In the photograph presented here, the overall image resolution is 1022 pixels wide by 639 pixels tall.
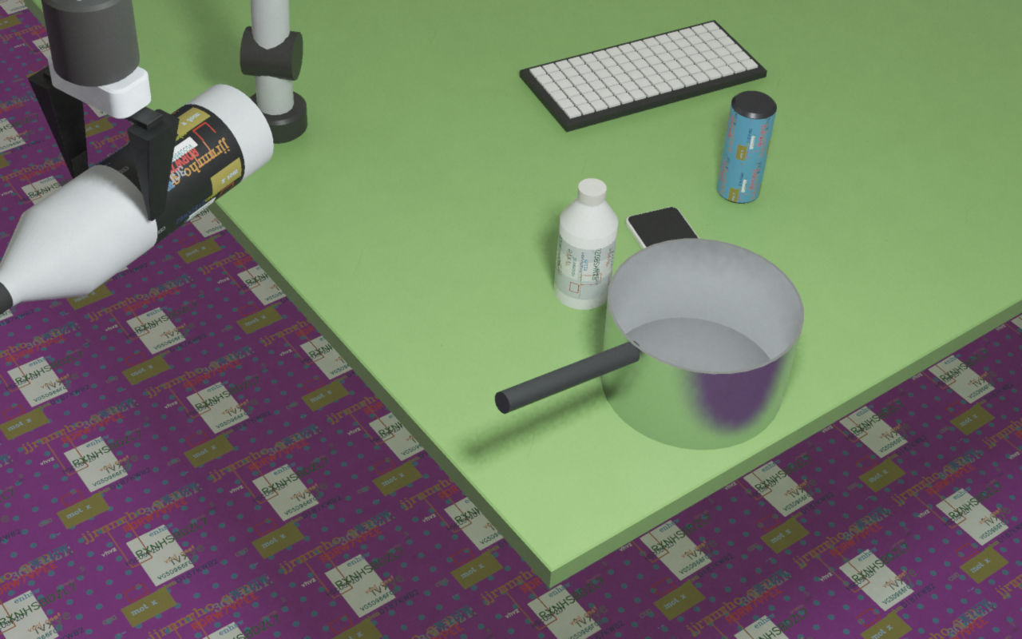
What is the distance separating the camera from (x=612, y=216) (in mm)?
1695

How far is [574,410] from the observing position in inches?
64.75

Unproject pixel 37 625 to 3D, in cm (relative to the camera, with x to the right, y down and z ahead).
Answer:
(-73.5, 47.6, 245.2)

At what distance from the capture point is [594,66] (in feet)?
6.76

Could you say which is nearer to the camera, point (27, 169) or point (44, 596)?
point (44, 596)

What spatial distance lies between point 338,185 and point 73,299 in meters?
1.26

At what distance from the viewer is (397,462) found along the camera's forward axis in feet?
8.94

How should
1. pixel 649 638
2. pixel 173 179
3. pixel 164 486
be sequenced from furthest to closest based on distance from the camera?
pixel 164 486, pixel 649 638, pixel 173 179

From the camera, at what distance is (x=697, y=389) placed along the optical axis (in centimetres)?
154.8

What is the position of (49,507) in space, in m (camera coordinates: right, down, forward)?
(-0.767, 0.312, 2.620)

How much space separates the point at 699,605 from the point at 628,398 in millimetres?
1020

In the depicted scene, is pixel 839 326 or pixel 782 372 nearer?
pixel 782 372

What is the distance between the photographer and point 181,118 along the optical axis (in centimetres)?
143.4

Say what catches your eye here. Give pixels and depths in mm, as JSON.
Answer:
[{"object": "can", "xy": [746, 146], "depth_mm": 1836}, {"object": "pot", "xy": [694, 329], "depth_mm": 1734}]

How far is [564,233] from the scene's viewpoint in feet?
5.56

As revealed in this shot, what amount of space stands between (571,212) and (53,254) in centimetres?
58.2

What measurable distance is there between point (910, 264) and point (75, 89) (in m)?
0.99

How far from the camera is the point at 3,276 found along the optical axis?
1313mm
